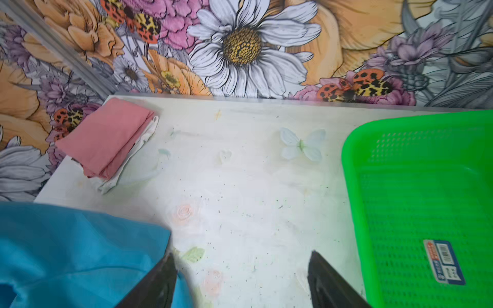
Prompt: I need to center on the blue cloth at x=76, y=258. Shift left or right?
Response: left

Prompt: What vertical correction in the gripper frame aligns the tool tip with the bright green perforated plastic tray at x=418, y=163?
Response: down: 55 mm

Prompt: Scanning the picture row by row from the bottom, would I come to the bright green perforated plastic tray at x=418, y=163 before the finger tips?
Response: no

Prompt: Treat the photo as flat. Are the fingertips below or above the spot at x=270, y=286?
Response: above

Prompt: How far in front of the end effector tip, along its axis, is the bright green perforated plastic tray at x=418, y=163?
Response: around 219 mm

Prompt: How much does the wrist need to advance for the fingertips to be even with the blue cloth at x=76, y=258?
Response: around 101 mm

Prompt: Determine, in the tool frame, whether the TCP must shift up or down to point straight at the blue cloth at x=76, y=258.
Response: down

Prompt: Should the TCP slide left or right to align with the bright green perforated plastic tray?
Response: right

